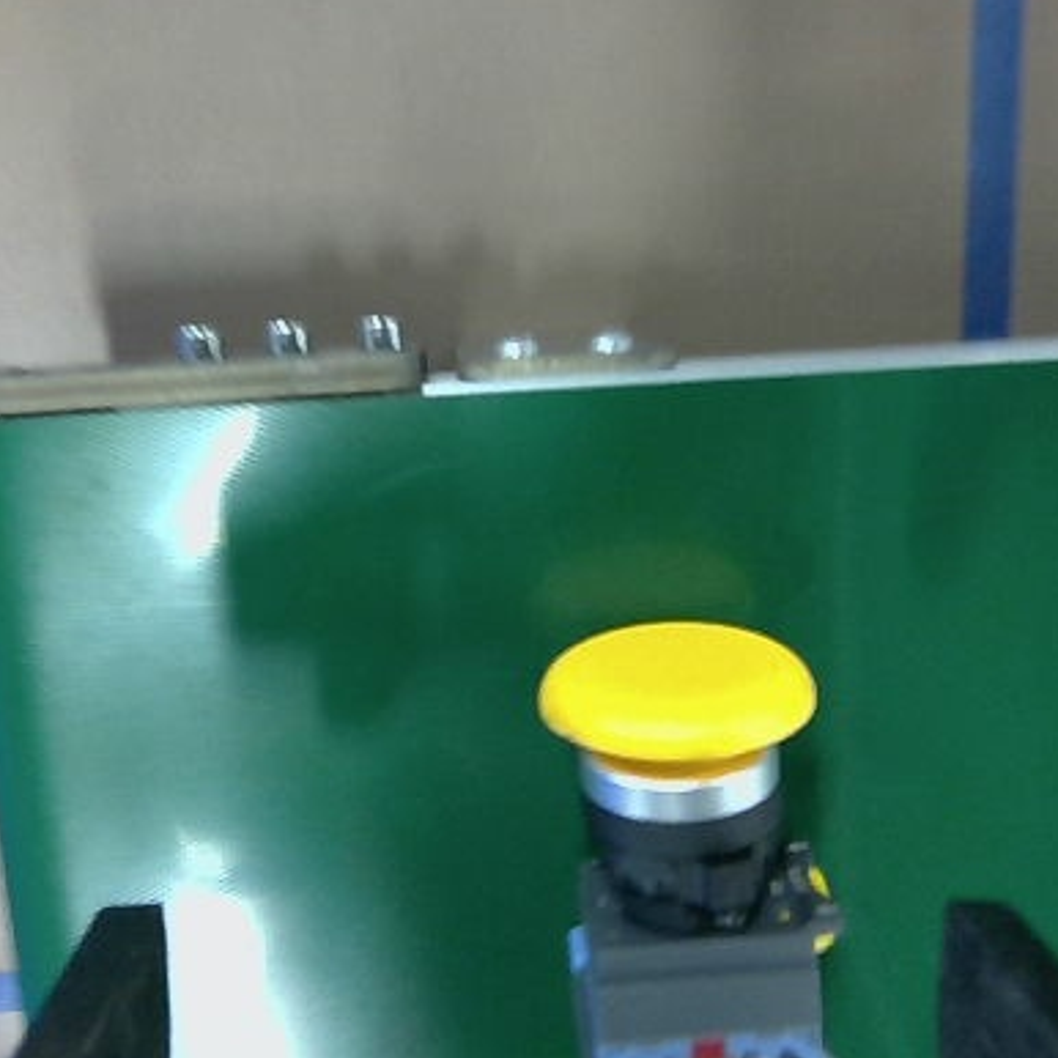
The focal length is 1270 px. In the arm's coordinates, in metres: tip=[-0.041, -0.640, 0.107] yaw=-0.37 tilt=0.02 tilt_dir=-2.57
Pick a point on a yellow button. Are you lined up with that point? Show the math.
Yellow button: pixel (645, 694)
Where the gripper would land: (549, 786)
Offset right in the image ≈ 0.015 m
Offset up in the image ≈ 0.020 m
Image right, in the arm's axes = (cos(yaw), sin(yaw)) = (cos(-0.37), sin(-0.37)) = (0.932, -0.362)
Image up, in the arm's axes = (-sin(yaw), cos(yaw)) = (0.362, 0.932)
Move = offset right · image right + offset up · image up = 0.015 · (0.932, -0.362) + 0.020 · (0.362, 0.932) = (0.021, 0.013) m
Target = tip + move = (-0.041, -0.640) + (0.021, 0.013) = (-0.020, -0.627) m
Length of the move = √(0.021² + 0.013²) = 0.025 m
Lined up (within 0.02 m)? 0.025 ≥ 0.02, so no
